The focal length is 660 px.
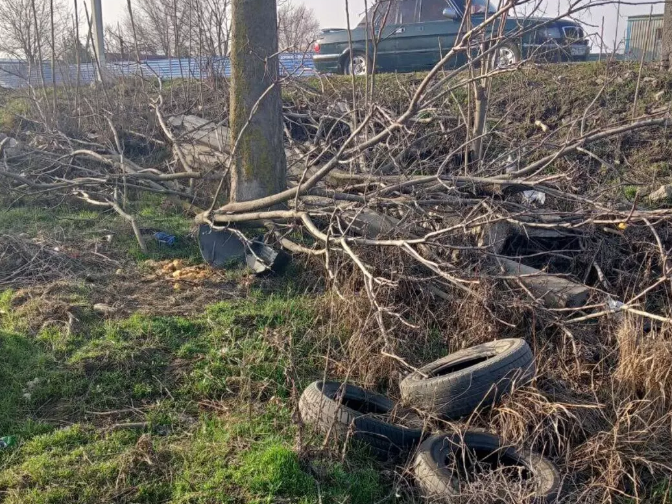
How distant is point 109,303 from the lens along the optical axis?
5918mm

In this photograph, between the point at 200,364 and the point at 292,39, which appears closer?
the point at 200,364

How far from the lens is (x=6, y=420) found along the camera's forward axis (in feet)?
14.2

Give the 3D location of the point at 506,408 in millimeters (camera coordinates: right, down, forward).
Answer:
(1063, 973, 4086)

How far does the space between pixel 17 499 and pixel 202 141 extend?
6434mm

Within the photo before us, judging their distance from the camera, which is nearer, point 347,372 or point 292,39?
point 347,372

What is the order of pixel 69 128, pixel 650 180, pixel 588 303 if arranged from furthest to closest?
pixel 69 128
pixel 650 180
pixel 588 303

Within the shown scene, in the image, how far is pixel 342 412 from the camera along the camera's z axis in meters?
4.02

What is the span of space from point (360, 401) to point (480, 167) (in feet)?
9.33

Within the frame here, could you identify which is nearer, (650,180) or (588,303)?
(588,303)

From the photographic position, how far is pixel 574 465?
12.8ft

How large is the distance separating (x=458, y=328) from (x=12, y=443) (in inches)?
129

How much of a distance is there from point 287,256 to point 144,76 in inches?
270

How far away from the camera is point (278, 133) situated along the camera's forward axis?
7.40 metres

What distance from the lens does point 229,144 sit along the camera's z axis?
26.4ft

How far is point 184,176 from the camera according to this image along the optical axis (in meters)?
8.18

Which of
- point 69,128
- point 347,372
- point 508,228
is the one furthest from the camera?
point 69,128

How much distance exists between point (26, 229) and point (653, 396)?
22.9 ft

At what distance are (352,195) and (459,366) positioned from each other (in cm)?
192

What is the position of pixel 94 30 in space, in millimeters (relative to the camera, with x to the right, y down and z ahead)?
(-6487, -5937, 17803)

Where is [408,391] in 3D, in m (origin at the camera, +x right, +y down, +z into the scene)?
(0.48, 0.93, 4.39)

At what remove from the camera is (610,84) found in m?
9.89

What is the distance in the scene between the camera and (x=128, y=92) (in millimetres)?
12136
